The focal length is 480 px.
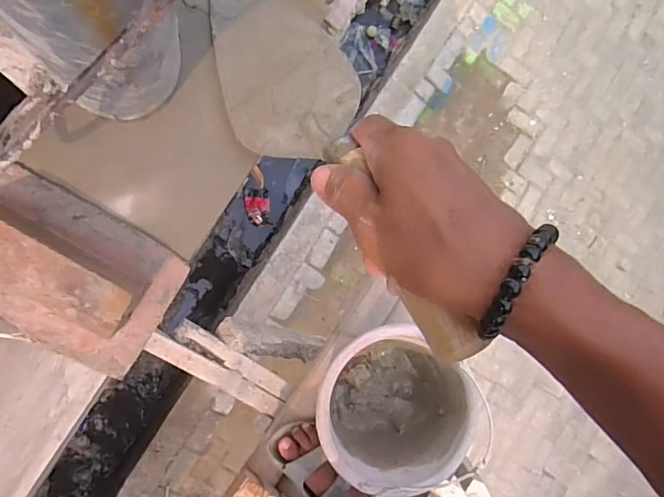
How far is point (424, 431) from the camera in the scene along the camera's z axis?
802 mm

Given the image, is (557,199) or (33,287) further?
(557,199)

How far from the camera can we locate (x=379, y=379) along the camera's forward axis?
817 mm

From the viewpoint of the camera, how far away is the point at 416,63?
7.254 feet

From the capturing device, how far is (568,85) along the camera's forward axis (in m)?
2.41

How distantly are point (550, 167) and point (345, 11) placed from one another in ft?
4.12

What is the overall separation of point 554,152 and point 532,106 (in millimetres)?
256

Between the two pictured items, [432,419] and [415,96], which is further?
[415,96]

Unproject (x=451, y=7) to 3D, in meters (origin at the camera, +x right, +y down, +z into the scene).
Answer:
(0.557, -1.129, 2.249)

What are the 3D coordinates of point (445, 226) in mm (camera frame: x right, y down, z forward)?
(47, -9, 202)

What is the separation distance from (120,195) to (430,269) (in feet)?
0.65

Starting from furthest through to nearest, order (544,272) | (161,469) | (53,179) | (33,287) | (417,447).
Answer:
1. (161,469)
2. (417,447)
3. (53,179)
4. (33,287)
5. (544,272)

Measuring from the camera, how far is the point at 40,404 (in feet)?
0.93

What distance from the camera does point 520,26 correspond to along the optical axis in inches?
92.78

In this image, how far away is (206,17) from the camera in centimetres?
30.1

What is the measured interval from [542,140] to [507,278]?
2.46 meters

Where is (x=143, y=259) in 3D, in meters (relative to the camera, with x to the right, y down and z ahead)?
(-0.118, 0.007, 0.294)

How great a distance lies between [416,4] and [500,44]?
487 mm

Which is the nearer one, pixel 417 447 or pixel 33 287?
pixel 33 287

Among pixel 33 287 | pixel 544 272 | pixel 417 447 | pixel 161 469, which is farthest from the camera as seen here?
pixel 161 469

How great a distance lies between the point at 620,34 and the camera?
95.17 inches

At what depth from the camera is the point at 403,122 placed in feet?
7.64

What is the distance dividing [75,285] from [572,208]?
2.58 metres
